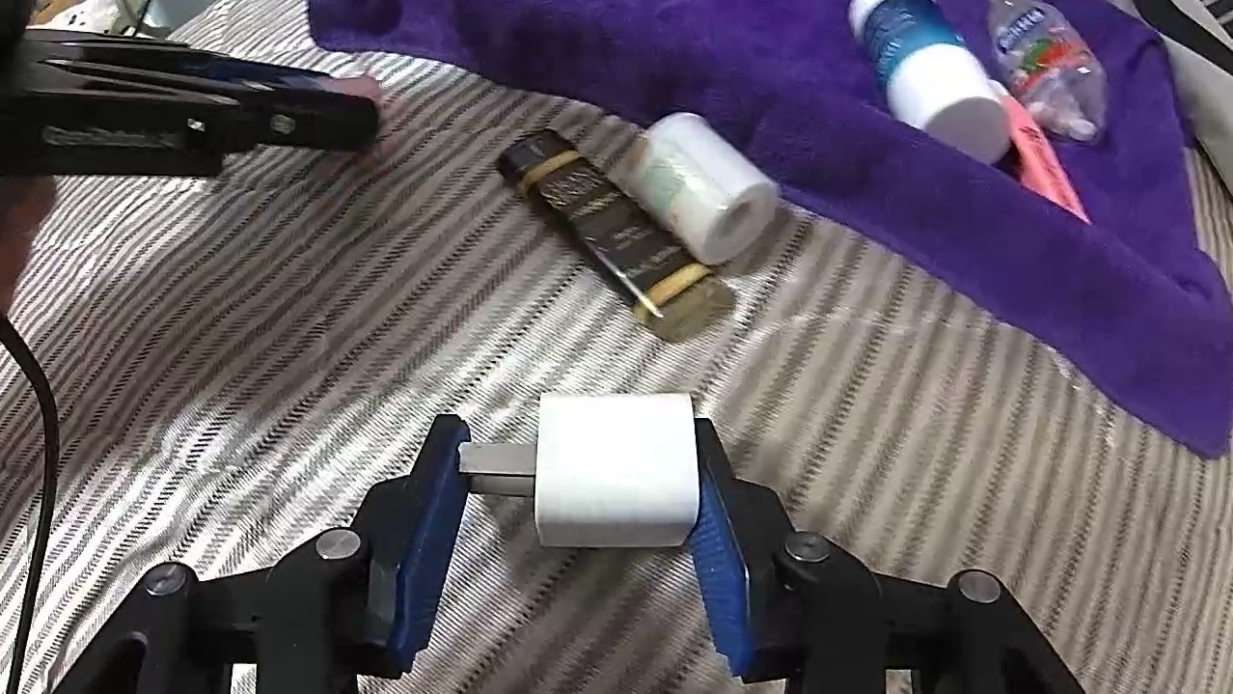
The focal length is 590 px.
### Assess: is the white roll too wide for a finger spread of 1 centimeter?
Yes.

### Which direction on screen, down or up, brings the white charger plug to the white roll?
Up.

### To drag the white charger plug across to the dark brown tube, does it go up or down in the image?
Up.

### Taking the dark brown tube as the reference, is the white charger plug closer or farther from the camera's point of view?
Closer.

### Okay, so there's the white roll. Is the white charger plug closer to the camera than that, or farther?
Closer.

